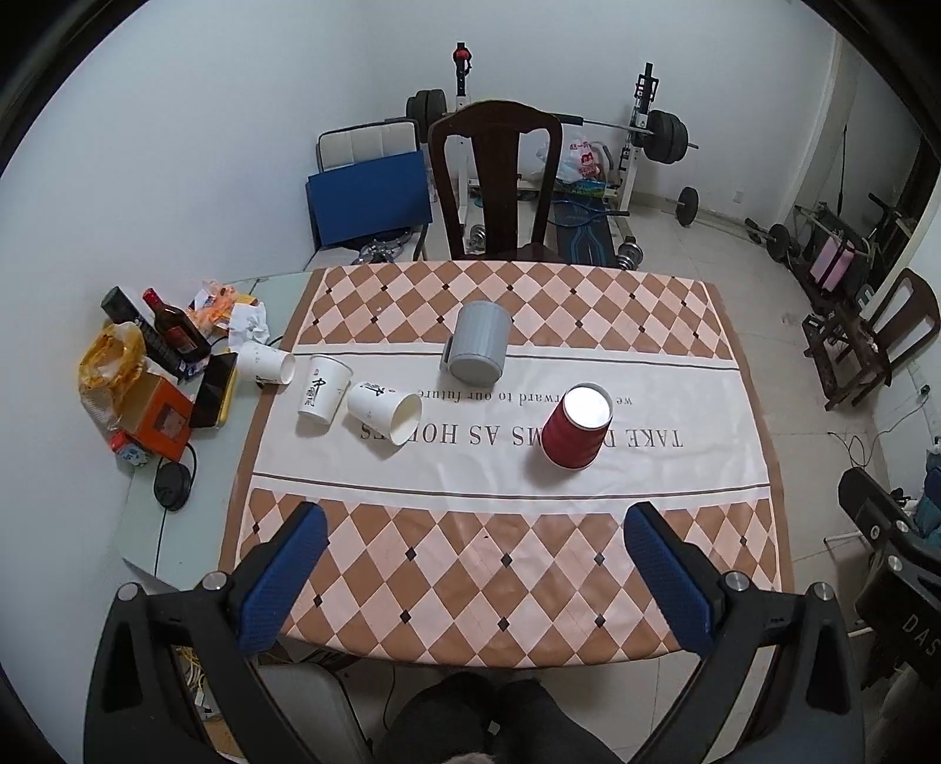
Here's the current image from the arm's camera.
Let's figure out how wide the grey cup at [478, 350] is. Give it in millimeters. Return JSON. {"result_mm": 79}
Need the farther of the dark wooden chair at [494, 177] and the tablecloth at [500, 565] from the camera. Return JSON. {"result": "dark wooden chair"}
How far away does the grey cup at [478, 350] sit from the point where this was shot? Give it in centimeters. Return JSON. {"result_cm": 46.6}
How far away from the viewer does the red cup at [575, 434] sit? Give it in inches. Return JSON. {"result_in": 15.4}
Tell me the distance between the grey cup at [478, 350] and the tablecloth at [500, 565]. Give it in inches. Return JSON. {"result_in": 10.7}
